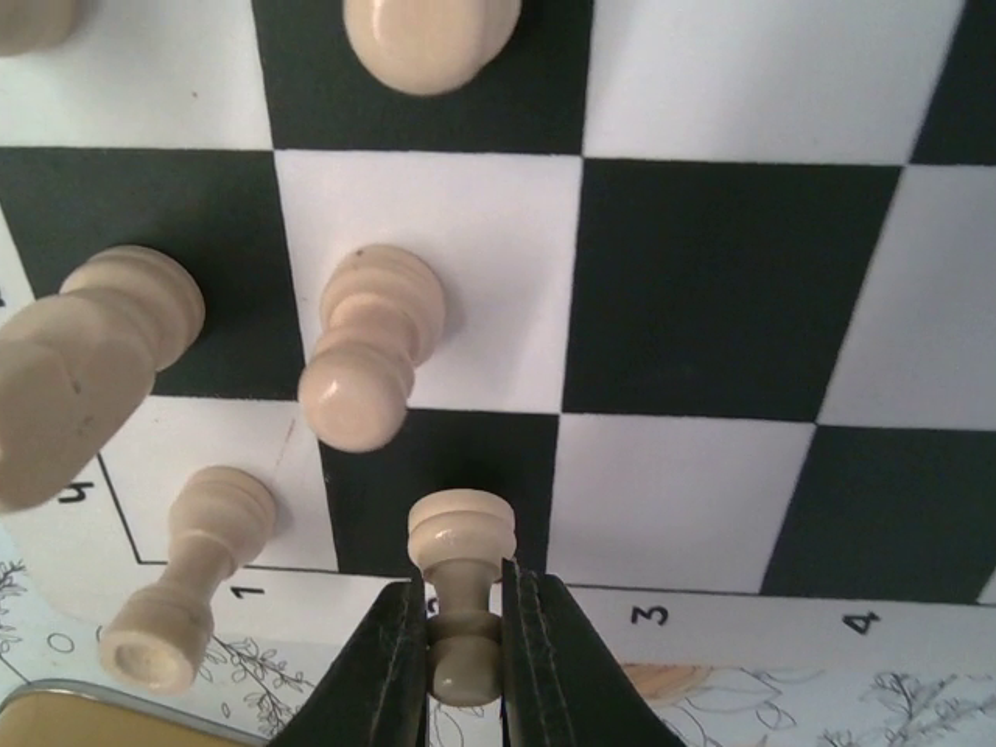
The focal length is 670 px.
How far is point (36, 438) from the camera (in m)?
0.065
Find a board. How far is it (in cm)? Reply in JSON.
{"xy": [754, 210], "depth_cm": 8.0}
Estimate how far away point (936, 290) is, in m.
0.084
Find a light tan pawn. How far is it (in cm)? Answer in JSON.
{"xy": [461, 520], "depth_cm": 9.4}
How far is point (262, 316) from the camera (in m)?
0.092
